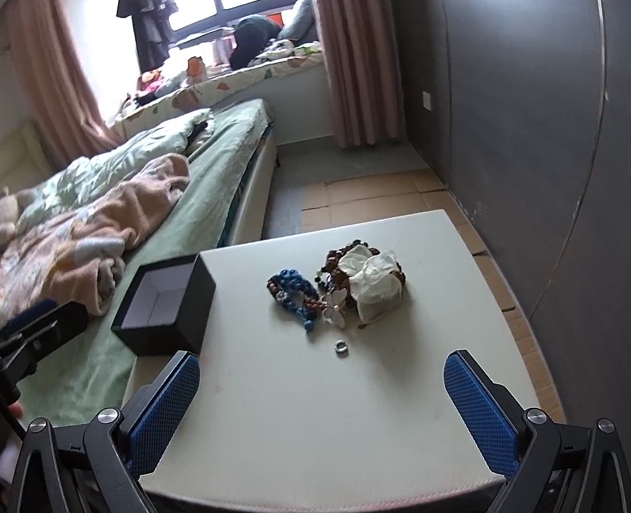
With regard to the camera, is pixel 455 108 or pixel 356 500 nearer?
pixel 356 500

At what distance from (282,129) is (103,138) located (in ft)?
4.228

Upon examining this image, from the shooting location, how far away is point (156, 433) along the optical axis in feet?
0.220

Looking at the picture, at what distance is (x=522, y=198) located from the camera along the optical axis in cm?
65.2

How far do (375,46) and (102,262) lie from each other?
63.76 inches

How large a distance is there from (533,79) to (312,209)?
104.5 centimetres

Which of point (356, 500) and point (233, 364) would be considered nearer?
point (356, 500)

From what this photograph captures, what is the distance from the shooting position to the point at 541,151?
51.6 cm

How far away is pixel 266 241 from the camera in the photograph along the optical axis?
445 mm

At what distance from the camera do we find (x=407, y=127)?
1.673 m

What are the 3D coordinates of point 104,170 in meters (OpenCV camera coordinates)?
(-0.810, -0.341, 0.882)

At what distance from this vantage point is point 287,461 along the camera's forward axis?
20.5 centimetres

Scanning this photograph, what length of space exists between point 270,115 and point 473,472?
1757 millimetres

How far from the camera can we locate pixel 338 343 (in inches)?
11.32

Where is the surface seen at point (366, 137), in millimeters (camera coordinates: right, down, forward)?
(303, -714, 1641)

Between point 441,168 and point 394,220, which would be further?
point 441,168

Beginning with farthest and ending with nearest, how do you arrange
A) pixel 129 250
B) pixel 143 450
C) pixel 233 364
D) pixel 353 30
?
pixel 353 30 → pixel 129 250 → pixel 233 364 → pixel 143 450

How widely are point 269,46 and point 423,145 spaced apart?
1.285m

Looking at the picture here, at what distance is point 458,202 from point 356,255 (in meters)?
1.026

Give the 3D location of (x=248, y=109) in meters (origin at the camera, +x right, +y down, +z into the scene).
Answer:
(-0.337, -0.744, 1.320)

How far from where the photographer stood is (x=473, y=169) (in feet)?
3.048

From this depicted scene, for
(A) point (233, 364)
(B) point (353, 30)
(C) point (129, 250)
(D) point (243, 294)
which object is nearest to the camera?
(A) point (233, 364)

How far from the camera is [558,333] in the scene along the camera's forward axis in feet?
1.738
